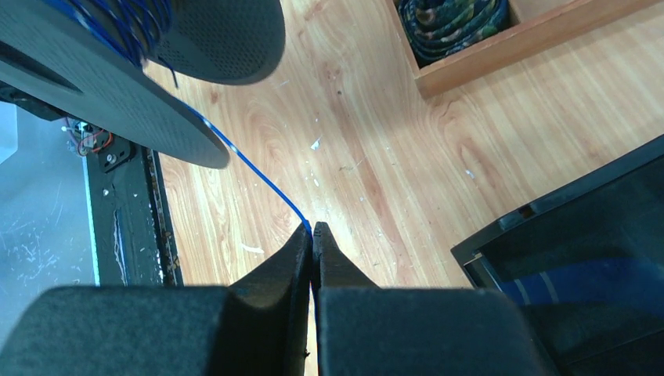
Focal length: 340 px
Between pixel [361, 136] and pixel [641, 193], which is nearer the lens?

Looks like pixel [641, 193].

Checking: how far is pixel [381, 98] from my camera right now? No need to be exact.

It's roughly 14 in from the lens.

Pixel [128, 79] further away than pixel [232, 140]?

no

